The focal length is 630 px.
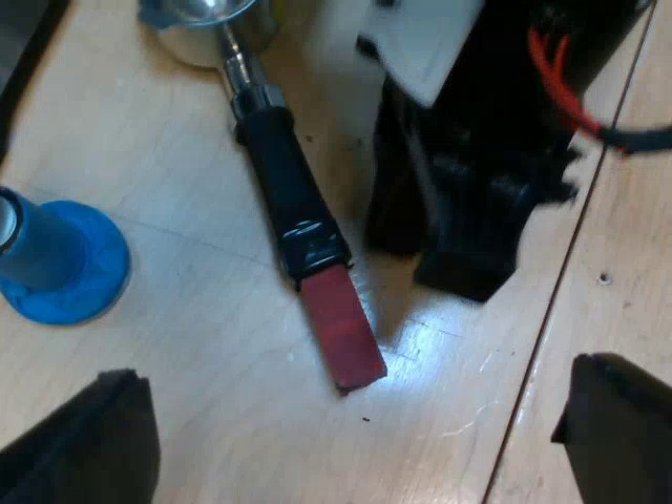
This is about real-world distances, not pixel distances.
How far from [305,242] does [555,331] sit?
112 mm

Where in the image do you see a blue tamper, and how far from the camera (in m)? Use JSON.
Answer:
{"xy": [58, 257], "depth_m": 0.227}

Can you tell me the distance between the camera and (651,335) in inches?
10.55

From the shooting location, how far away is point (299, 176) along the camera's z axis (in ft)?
0.83

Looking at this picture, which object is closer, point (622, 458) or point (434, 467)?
point (622, 458)

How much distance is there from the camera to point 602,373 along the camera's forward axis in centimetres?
10.6

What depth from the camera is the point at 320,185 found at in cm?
27.8

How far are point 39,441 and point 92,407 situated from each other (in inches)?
0.40

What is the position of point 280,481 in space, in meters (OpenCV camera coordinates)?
(-0.025, 0.084, 0.253)

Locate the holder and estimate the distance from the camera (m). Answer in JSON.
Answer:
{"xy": [247, 79], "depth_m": 0.269}

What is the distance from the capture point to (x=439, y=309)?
268 millimetres

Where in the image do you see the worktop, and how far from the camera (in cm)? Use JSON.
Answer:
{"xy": [158, 158], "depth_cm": 27.9}

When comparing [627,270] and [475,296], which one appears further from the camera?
[627,270]

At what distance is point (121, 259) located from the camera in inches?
10.15

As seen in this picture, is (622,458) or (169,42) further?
(169,42)

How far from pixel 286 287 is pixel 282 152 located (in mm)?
56

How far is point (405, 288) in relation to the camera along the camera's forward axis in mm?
270

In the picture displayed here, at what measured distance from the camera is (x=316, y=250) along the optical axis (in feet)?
0.80

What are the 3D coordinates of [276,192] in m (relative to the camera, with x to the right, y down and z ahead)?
(-0.027, -0.030, 0.253)

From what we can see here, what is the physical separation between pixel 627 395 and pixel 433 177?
0.08 m
